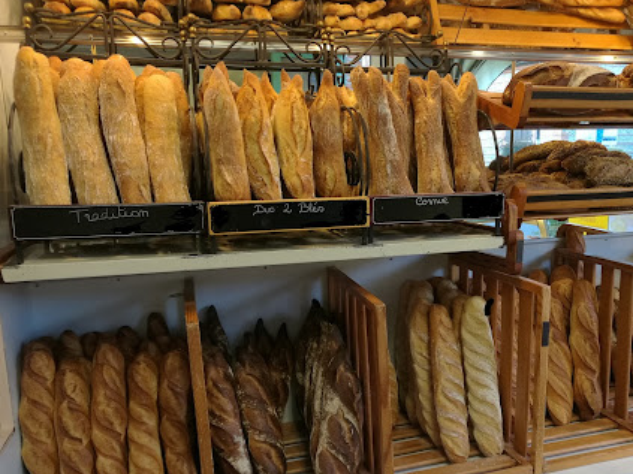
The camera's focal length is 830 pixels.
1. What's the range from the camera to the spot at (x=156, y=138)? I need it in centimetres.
Roughly 199.7 centimetres.
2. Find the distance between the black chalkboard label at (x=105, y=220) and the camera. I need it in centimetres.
Roughly 192.2 centimetres.
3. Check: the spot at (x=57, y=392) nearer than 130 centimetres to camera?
Nope.
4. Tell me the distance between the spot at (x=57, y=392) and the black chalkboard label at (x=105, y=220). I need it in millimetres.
Roughly 534 millimetres.
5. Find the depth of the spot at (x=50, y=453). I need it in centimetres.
Roughly 216.0 centimetres.
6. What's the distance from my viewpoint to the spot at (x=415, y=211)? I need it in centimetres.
Roughly 218.2 centimetres.
